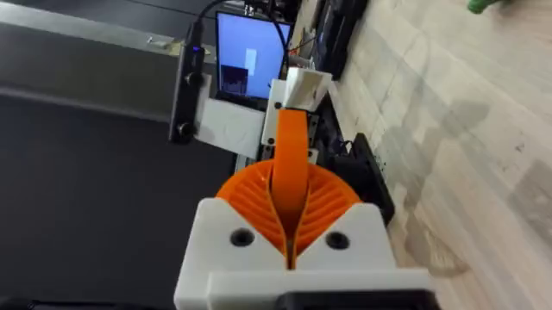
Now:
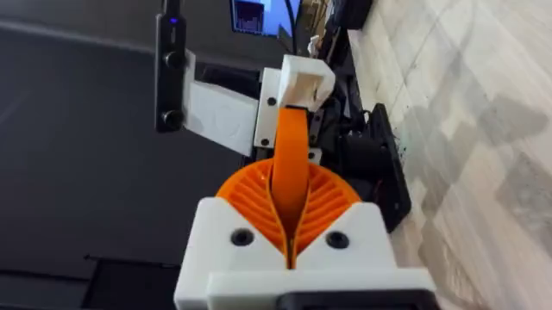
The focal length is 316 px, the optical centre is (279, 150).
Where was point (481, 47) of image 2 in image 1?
[437, 71]
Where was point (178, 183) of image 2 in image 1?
[154, 245]
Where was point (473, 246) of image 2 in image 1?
[449, 220]
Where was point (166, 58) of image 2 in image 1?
[187, 78]
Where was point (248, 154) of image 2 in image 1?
[254, 156]
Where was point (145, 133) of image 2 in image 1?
[122, 193]
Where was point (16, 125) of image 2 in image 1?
out of view
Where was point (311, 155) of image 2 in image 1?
[310, 153]
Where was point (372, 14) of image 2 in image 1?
[347, 66]
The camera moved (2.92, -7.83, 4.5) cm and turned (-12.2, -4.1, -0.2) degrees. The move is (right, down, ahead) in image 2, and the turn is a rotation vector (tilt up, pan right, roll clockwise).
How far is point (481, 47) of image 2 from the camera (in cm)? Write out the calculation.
Match in image 1: (437, 71)
Lens distortion: small
With the camera's turn undone = (437, 71) rotated by (12.2, 4.1, 0.2) degrees = (482, -10)
Shift in y = -10 − 47 = -57 px
Pixels from centre = -10 − 150 = -160 px
Depth = (focal length × move down − pixels from centre × move ahead) / shift = (316 × (-7.83) − (-160) × 4.5) / (-57) = (-2474.28 − (-720)) / (-57) = -1754.28 / (-57) = 30.8 cm
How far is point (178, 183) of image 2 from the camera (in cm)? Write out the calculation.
Match in image 1: (154, 245)
Lens distortion: small
With the camera's turn undone = (154, 245) rotated by (12.2, 4.1, 0.2) degrees = (184, 173)
Shift in y = 173 − 183 = -10 px
Pixels from centre = 173 − 150 = 23 px
Depth = (focal length × move down − pixels from centre × move ahead) / shift = (316 × (-7.83) − 23 × 4.5) / (-10) = (-2474.28 − 103.5) / (-10) = -2577.78 / (-10) = 257.8 cm
